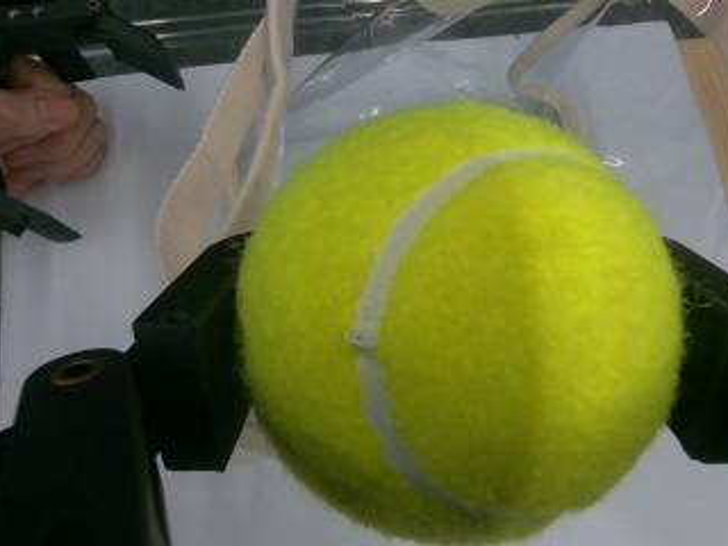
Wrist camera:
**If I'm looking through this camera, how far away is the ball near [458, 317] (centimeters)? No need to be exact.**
About 6cm

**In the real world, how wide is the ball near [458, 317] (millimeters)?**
About 64mm

